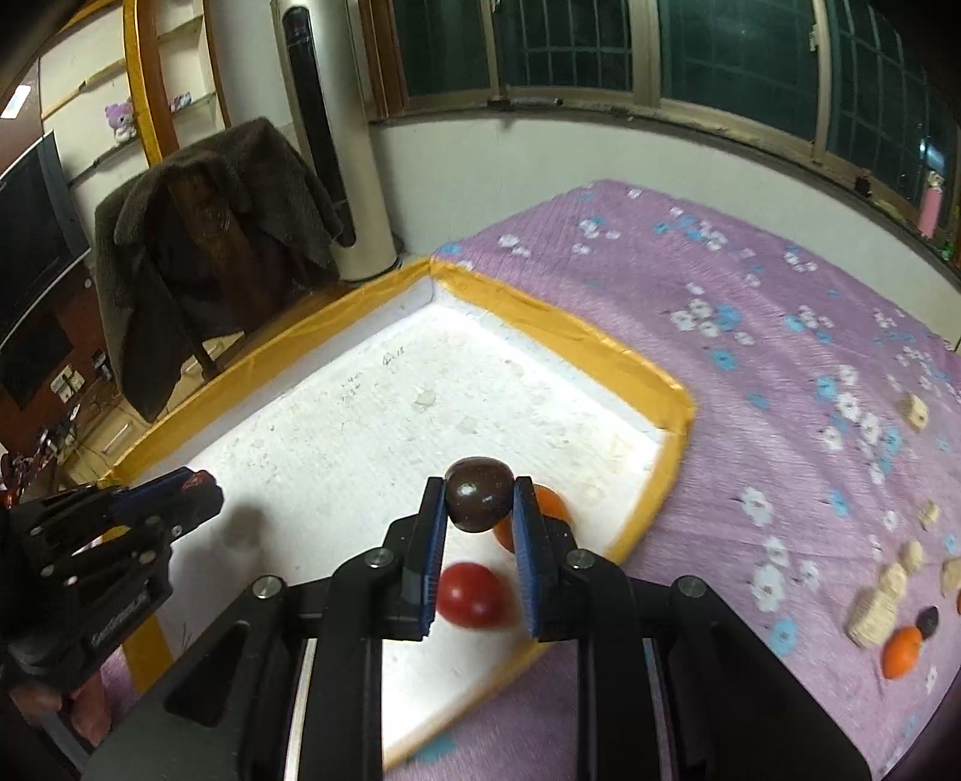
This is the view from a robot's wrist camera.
- Tell me which of the purple flowered cloth at (781, 337) and the dark brown round fruit at (479, 494) is more distant from the lens.
(a) the dark brown round fruit
(b) the purple flowered cloth
- (b)
- Tell me which of the orange fruit at (550, 502) and the red fruit at (470, 595) is more distant from the lens.
(a) the orange fruit
(b) the red fruit
- (a)
- How much jaw opening does the dark brown round fruit at (479, 494) require?
- 2.0 centimeters.
